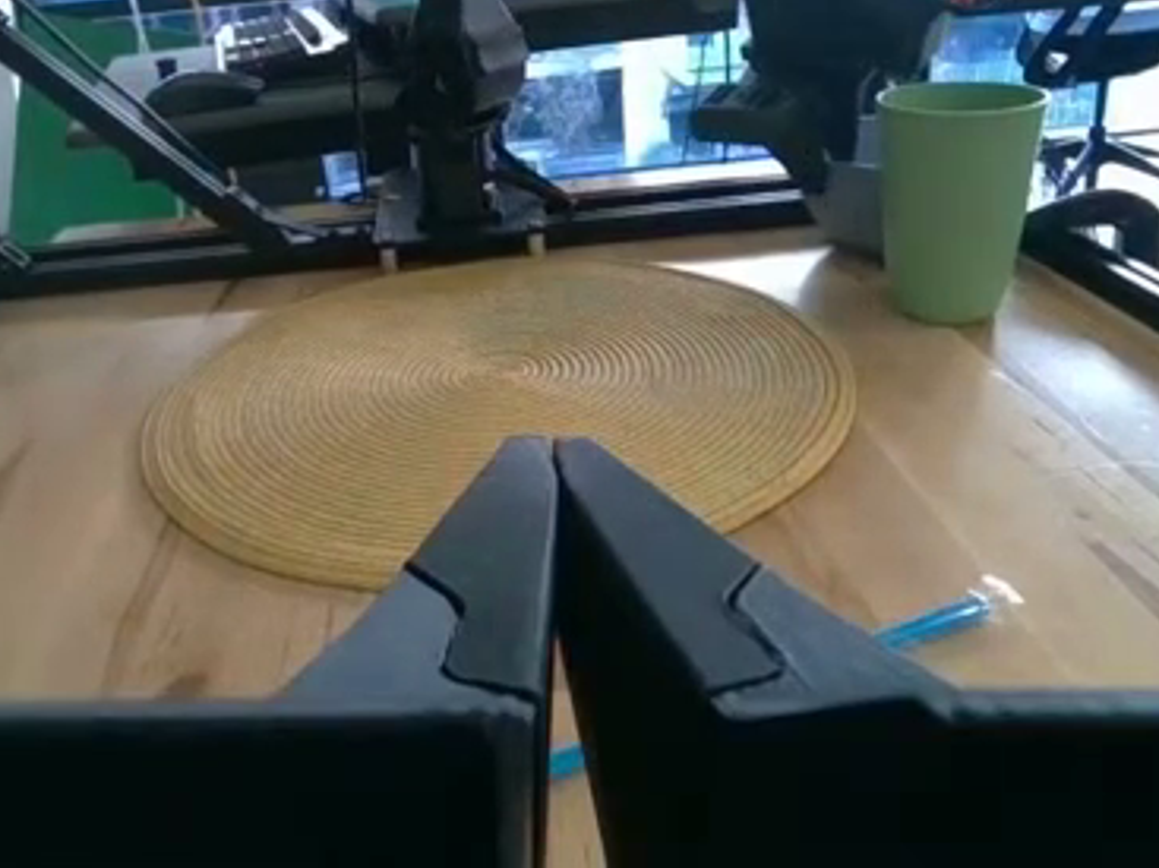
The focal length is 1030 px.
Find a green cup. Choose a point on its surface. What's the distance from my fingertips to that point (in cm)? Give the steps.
Where the fingertips would meet: at (563, 478), depth ≈ 10.9 cm
Green cup: at (961, 127), depth ≈ 52.1 cm
Forward = object depth - fingertip depth = 52.1 - 10.9 = 41.2 cm
Right of the fingertips ≈ 24.3 cm
Down from the fingertips ≈ -10.8 cm
Distance = √(forward² + right² + down²) = √(41.2² + 24.3² + (-10.8)²) = 49.0 cm
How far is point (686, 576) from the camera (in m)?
0.07
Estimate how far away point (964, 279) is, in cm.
55.7
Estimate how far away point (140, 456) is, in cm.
50.3
